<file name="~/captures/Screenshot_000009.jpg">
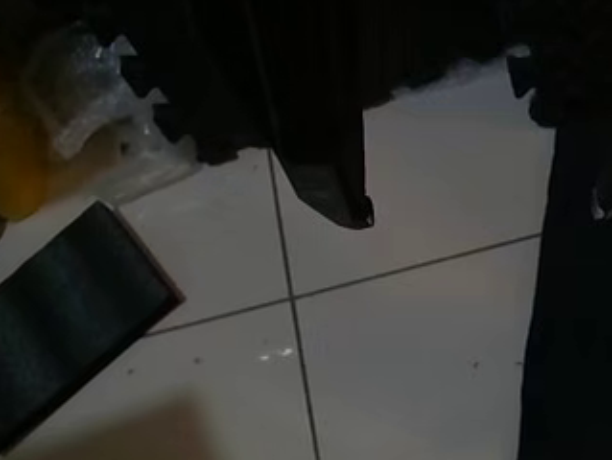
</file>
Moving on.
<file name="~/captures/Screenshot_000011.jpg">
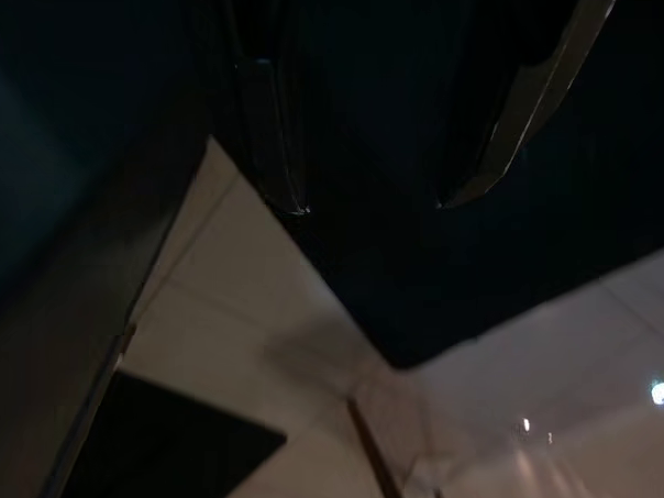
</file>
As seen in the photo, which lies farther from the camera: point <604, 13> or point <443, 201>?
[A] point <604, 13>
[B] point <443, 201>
B
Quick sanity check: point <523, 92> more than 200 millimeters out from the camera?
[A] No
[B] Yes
A
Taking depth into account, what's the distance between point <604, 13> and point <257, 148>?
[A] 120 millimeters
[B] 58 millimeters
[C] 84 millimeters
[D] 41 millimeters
B
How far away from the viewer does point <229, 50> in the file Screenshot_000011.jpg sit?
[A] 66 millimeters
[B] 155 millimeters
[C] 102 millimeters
A
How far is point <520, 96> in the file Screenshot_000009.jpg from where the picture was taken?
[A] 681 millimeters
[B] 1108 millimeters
A
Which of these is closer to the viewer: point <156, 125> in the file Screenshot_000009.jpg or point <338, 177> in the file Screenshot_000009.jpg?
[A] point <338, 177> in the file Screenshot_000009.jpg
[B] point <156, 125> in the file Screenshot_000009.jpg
A
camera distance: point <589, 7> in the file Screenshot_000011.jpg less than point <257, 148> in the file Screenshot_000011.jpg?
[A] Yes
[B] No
A
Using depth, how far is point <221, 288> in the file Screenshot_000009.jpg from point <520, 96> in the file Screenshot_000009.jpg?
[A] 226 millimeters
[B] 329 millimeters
B
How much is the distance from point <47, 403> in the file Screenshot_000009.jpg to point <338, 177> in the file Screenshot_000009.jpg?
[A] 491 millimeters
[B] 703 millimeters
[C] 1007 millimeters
B
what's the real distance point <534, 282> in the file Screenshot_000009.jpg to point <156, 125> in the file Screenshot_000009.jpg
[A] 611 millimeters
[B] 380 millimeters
B
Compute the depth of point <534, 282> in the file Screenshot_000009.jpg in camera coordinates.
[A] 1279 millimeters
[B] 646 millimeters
B
